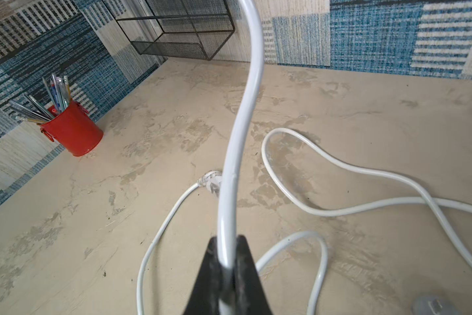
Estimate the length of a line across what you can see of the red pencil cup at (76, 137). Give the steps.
Physical span ≈ 11.3 cm
Endpoints: (58, 114), (87, 152)
Apparent span = √((87 − 58)² + (152 − 114)²) = 48 px
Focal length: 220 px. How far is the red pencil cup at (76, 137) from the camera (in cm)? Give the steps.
Distance = focal length × physical span / apparent span = 220 × 11.3 / 48 = 51.8 cm
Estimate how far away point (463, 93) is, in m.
0.339
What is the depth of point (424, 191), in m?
0.261
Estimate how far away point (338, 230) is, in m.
0.274
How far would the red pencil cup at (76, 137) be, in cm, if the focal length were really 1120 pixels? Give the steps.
Distance = focal length × physical span / apparent span = 1120 × 11.3 / 48 = 263.7 cm
